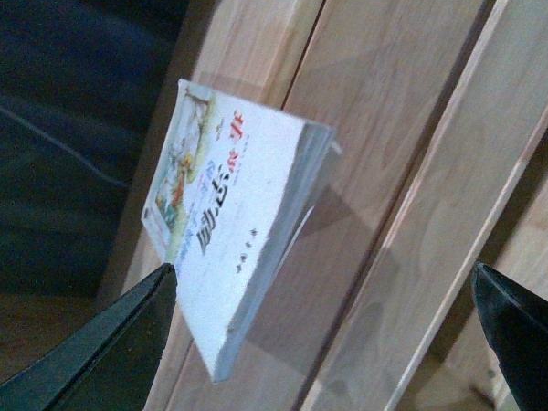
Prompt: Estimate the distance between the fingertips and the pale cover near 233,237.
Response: 101 mm

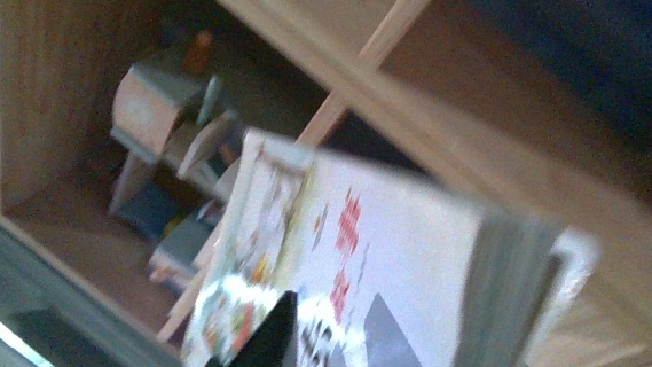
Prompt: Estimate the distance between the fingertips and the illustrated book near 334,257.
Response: 25 mm

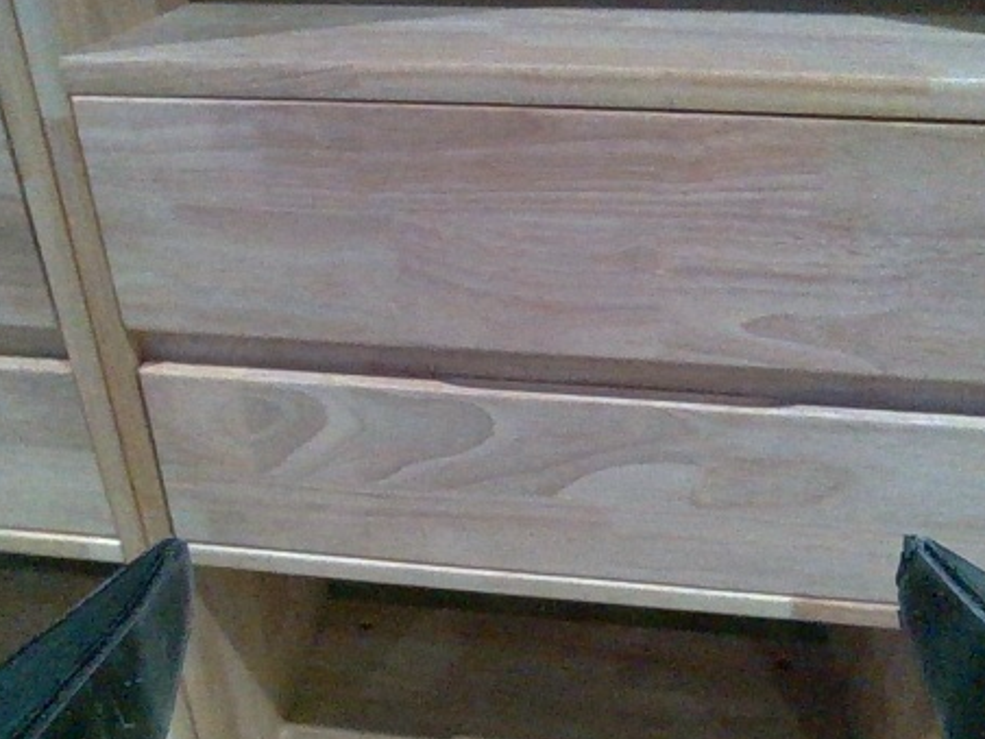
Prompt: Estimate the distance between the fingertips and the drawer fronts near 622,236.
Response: 341 mm

